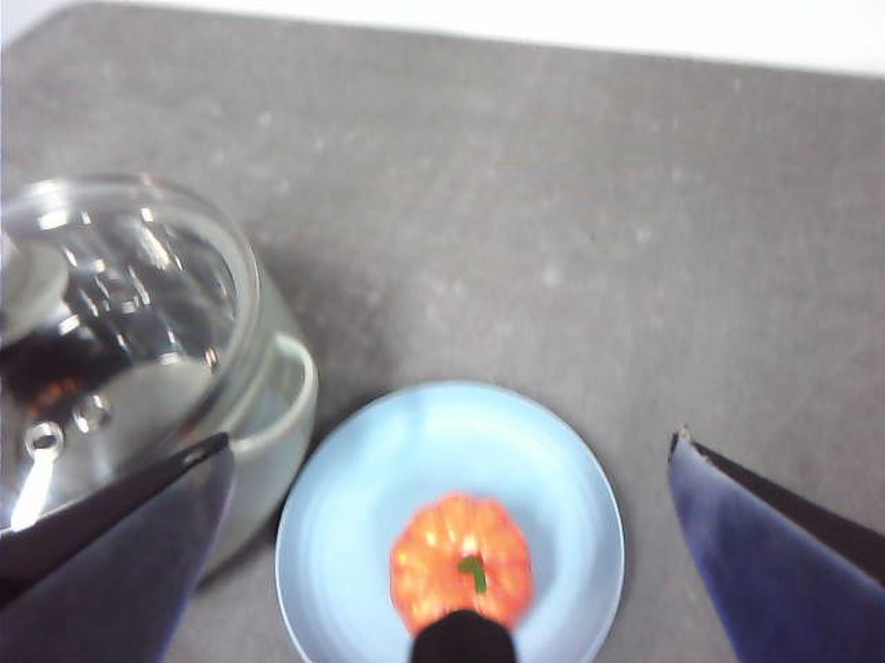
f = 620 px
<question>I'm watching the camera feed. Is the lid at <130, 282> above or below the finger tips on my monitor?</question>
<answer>above</answer>
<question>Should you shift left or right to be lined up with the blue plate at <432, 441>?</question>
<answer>left</answer>
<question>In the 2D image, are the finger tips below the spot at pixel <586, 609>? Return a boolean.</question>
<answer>false</answer>
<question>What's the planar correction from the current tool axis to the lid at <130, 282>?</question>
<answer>219 mm to the left / 52 mm down</answer>
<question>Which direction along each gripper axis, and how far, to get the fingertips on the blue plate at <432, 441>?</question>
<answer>14 mm to the left / 148 mm down / 246 mm forward</answer>
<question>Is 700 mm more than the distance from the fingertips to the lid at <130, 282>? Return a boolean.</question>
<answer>true</answer>
